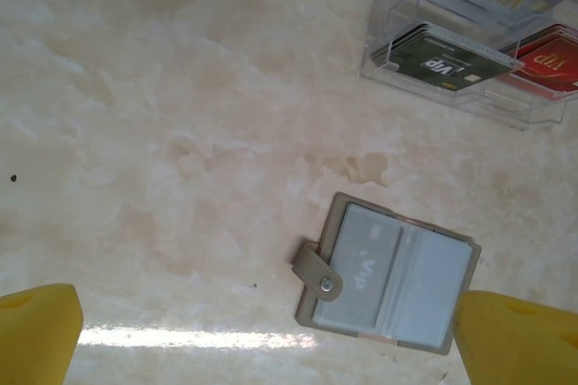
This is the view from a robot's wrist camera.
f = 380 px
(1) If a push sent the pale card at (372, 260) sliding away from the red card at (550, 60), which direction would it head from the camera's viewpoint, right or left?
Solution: left
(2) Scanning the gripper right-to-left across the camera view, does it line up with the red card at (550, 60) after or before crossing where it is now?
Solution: before
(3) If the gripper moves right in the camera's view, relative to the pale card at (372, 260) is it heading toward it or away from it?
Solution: toward it
